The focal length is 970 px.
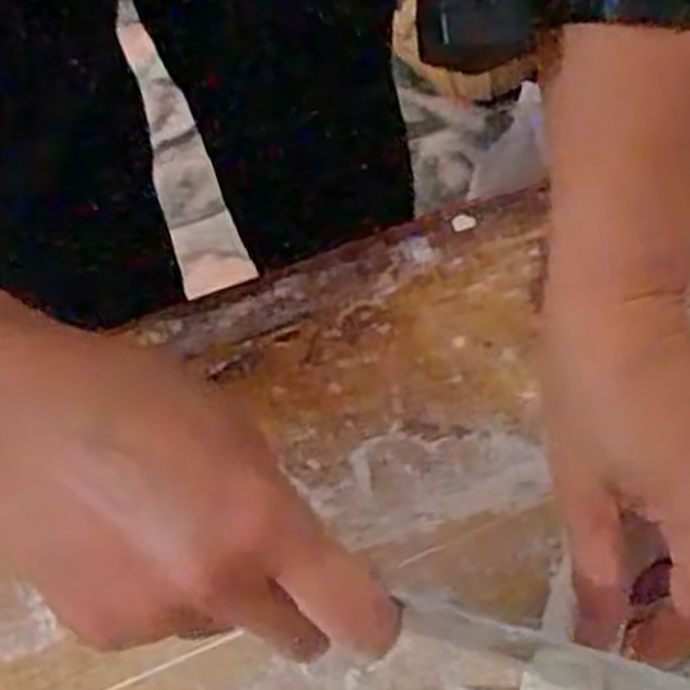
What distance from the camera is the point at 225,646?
1.245 feet

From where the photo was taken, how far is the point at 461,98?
1330 mm

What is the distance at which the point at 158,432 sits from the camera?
0.891ft

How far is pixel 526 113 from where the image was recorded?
1085 millimetres

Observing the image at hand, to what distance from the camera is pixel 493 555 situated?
387 millimetres

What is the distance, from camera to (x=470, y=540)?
1.285 feet
